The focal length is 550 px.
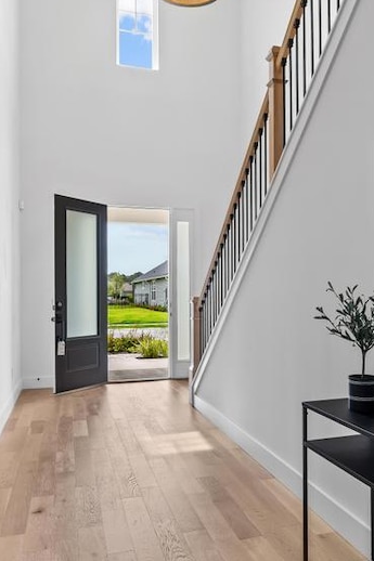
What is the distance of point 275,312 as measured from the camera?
3668 millimetres

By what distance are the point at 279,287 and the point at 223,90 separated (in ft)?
17.1

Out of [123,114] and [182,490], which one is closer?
[182,490]

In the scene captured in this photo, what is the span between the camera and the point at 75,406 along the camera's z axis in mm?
6047

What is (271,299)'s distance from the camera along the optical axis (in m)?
3.75

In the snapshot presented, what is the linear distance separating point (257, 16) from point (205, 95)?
123cm

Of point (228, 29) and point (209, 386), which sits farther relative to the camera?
point (228, 29)

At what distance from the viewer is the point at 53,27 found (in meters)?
7.34

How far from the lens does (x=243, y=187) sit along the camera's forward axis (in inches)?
181

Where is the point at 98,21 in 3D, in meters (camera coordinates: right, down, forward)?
(-1.13, -3.38, 7.53)

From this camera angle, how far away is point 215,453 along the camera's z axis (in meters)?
4.19

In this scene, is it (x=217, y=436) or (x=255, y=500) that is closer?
(x=255, y=500)

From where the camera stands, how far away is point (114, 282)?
13.0m

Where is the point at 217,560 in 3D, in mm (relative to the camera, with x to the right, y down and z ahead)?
(146, 1324, 2558)

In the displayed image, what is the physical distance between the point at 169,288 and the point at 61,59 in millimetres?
3237

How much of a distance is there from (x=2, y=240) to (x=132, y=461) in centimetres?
256

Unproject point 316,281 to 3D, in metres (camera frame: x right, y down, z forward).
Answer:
(0.74, 0.01, 3.10)

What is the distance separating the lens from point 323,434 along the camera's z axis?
296 cm

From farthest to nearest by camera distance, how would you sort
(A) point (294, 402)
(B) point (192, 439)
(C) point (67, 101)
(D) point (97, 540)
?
(C) point (67, 101), (B) point (192, 439), (A) point (294, 402), (D) point (97, 540)

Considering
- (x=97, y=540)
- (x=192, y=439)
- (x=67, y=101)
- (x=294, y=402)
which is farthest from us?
(x=67, y=101)

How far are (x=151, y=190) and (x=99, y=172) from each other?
0.71 metres

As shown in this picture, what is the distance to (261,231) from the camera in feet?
12.9

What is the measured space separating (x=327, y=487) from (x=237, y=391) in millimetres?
1589
